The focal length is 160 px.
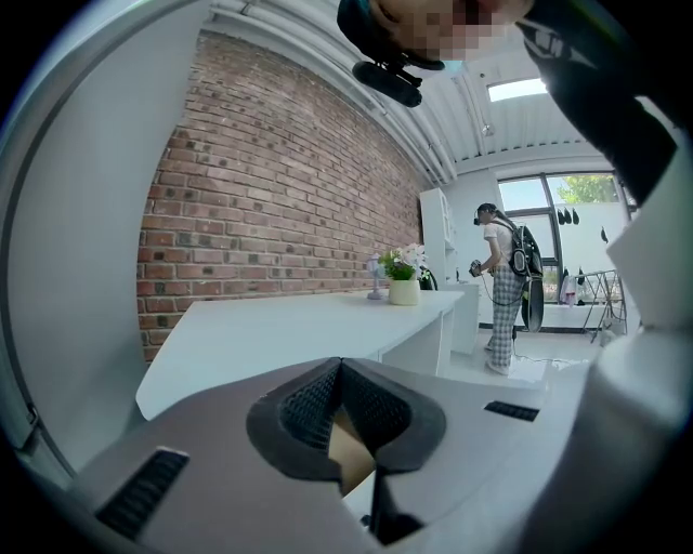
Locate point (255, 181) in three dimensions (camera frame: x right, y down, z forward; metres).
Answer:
(-0.390, -0.417, 0.621)

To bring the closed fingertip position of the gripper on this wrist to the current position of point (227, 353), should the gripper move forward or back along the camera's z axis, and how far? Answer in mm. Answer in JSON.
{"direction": "forward", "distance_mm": 46}

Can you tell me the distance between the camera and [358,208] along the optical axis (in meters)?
1.103

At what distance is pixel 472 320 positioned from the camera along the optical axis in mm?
1461

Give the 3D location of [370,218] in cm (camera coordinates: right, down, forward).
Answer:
(21.0, -43.4, 120.0)

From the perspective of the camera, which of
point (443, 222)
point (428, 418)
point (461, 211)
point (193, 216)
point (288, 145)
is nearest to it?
point (428, 418)

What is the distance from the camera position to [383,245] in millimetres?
1313

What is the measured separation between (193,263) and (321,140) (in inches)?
39.17

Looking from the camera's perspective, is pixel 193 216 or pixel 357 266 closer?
pixel 193 216

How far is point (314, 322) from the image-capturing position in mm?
307

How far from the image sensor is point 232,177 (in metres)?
0.553

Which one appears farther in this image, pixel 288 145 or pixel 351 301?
pixel 288 145

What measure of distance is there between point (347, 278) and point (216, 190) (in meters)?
0.805

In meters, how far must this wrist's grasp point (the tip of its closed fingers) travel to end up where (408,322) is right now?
0.223

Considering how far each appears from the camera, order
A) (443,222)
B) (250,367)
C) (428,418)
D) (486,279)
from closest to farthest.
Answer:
(428,418) < (250,367) < (443,222) < (486,279)

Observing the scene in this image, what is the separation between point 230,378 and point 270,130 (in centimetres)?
102.8

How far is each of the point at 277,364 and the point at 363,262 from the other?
1010 millimetres

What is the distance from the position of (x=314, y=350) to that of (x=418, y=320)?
0.220 m

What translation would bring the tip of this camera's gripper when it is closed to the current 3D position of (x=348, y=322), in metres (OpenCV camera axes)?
(0.001, 0.038, 0.196)

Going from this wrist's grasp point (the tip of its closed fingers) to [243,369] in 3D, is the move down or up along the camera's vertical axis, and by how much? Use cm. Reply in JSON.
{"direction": "down", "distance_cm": 3.5}

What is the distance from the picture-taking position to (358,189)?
1.111m

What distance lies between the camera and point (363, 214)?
1133 millimetres

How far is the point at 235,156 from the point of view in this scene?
1.802ft

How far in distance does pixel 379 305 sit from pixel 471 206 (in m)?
3.005

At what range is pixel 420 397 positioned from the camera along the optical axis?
2.09 inches

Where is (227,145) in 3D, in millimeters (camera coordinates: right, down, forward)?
(-503, -568, 519)

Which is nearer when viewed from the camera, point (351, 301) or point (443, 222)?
point (351, 301)
